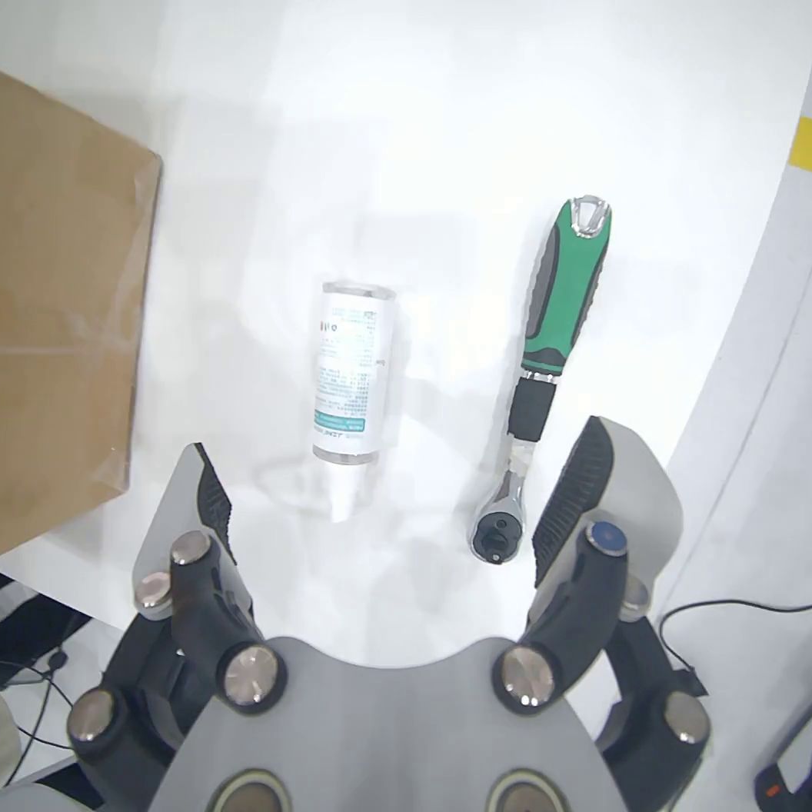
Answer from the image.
I need the width of the bottle seen at (x=351, y=371).
Best guess: 1.5 in.

Need depth of the bottle seen at (x=351, y=371) from the camera.
Depth: 7.6 in.

depth of the wrench seen at (x=558, y=338)
About 7.4 in from the camera.

